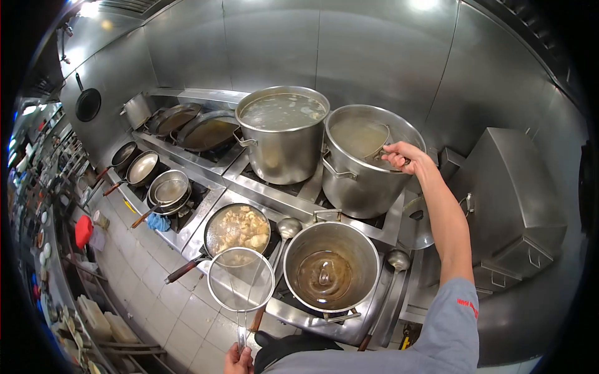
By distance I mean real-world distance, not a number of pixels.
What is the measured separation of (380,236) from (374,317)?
13.22 inches

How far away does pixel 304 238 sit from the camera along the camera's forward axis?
67.3 centimetres

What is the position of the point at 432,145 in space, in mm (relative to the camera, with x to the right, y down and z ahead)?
(637, -212, 760)

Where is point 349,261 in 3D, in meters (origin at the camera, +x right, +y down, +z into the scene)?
(0.195, 0.299, 0.730)

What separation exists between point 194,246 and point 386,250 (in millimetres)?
870

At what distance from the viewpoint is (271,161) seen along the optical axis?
785 mm

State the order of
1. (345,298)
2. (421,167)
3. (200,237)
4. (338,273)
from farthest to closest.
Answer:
(200,237) → (338,273) → (345,298) → (421,167)

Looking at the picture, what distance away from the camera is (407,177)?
0.604 metres

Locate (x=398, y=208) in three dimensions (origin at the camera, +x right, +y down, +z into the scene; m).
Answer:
(0.425, 0.089, 0.764)

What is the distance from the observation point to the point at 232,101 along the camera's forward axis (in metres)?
1.041

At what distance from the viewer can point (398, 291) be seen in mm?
643

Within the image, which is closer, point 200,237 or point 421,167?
point 421,167

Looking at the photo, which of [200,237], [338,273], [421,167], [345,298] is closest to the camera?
[421,167]

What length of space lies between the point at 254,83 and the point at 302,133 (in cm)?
54.5

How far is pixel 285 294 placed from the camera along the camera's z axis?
2.154 ft

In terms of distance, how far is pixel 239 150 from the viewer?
97.6 cm

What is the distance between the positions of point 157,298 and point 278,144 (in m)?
1.669

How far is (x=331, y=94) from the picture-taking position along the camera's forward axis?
0.809 meters

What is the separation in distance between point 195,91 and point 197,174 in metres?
0.650

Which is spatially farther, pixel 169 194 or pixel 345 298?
pixel 169 194

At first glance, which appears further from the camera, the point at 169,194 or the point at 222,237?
the point at 169,194

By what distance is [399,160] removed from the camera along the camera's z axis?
43.9 centimetres

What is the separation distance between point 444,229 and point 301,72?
0.868 metres
